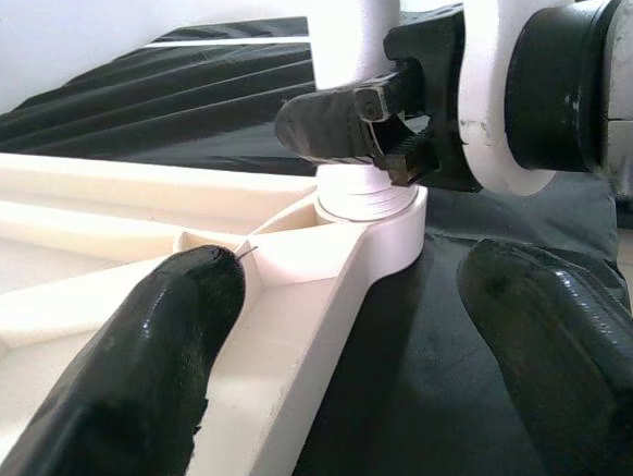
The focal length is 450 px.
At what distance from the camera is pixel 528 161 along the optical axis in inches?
4.79

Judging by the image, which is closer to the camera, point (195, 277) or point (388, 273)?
point (195, 277)

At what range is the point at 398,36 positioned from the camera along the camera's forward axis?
13.6 centimetres

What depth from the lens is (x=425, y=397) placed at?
0.612 ft

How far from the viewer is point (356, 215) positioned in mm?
225

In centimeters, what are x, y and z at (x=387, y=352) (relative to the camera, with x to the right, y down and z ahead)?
(3.4, 5.4, 21.0)

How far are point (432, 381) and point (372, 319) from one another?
0.047 meters

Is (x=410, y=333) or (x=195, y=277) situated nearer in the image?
(x=195, y=277)

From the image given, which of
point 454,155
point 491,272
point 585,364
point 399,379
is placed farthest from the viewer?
point 399,379

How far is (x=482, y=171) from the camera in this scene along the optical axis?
0.126 m

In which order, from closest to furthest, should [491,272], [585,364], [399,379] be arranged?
[585,364], [491,272], [399,379]

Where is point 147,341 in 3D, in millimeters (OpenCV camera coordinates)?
(-24, 15, 63)

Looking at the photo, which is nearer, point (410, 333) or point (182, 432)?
point (182, 432)

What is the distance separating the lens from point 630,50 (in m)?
0.096

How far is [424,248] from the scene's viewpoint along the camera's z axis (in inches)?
10.61

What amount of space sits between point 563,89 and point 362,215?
0.126m

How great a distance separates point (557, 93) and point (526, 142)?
0.046 feet

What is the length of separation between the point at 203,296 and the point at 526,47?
0.099 m

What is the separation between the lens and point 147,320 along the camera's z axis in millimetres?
66

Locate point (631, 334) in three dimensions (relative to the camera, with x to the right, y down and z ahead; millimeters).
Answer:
(44, 13, 61)

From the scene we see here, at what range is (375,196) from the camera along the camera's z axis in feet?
0.720

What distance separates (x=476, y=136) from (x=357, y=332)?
0.129 meters

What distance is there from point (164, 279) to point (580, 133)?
0.100m
